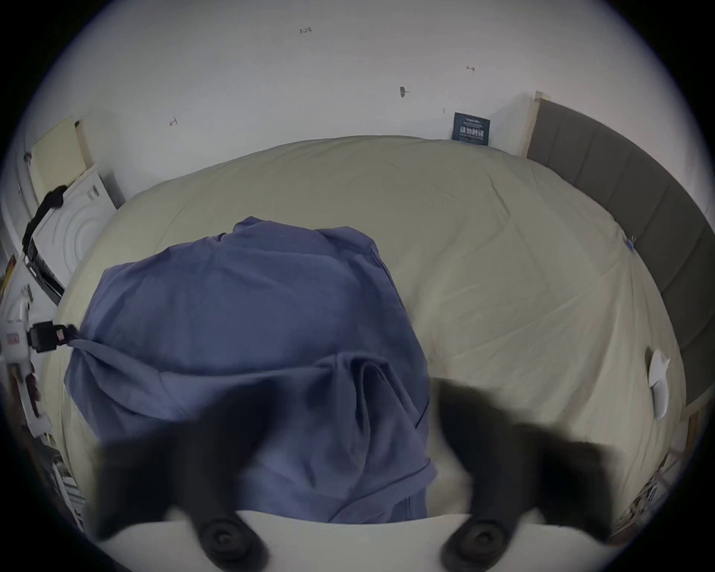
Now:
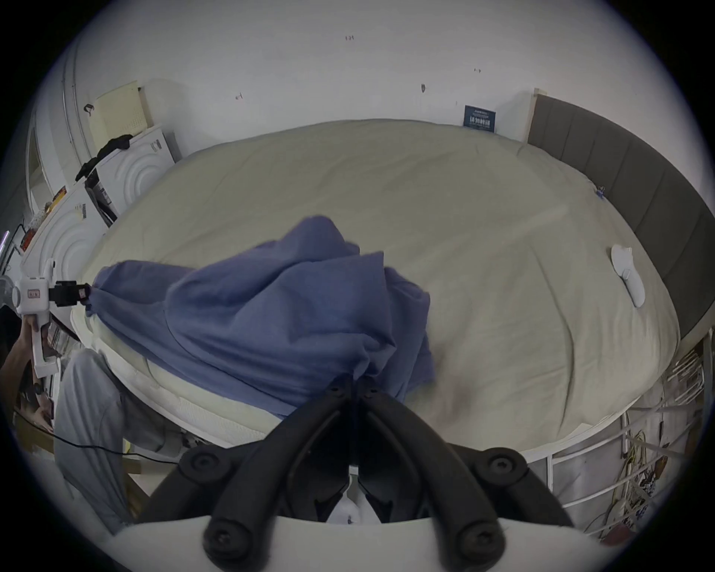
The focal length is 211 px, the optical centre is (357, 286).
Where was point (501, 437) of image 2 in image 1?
out of view
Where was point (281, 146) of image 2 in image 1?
[206, 210]
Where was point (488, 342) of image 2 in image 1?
out of view
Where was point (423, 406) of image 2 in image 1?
out of view
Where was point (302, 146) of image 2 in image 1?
[231, 214]
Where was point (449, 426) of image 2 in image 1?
out of view
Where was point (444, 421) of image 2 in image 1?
out of view
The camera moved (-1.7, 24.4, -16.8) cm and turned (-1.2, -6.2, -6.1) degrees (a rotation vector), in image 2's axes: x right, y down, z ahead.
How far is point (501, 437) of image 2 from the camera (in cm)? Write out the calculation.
Same point in image 1: out of view, so can't triangulate
Estimated depth ≈ 11.0 cm
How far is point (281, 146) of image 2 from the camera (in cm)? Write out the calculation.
Same point in image 1: (206, 210)
Lens distortion: too large to triangulate
Estimated depth ≈ 55.2 cm
